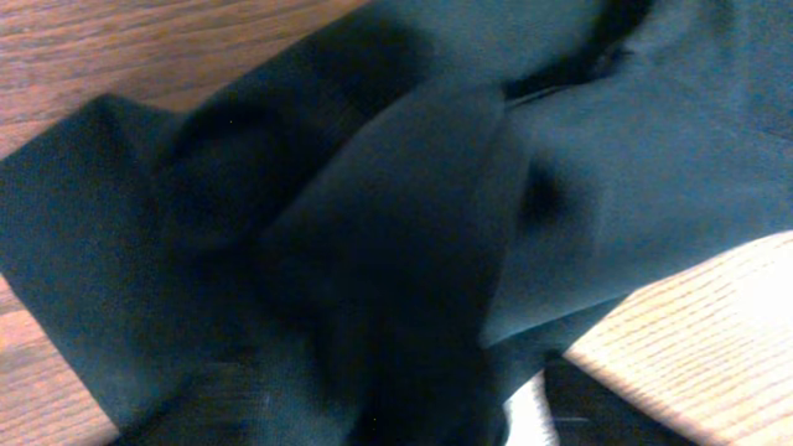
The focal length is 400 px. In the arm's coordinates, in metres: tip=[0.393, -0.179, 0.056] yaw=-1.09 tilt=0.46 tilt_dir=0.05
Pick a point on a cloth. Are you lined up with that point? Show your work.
Cloth: pixel (483, 160)
Going straight down, the gripper lands at: (366, 305)
Offset right in the image ~ 0.045 m
Offset up in the image ~ 0.056 m
Image right, in the arm's axes = (cos(yaw), sin(yaw)) = (cos(-1.09), sin(-1.09)) = (0.462, -0.887)
Image up, in the arm's axes = (-sin(yaw), cos(yaw)) = (0.887, 0.462)
Move = offset right * image right + offset up * image up = 0.045 * (0.462, -0.887) + 0.056 * (0.887, 0.462) = (0.070, -0.014) m
Goal = tip + move = (0.393, -0.179) + (0.070, -0.014) = (0.463, -0.193) m
Distance to move = sqrt(0.070**2 + (-0.014)**2) = 0.071 m
Lined up (within 0.02 m)? 0.071 >= 0.02, so no
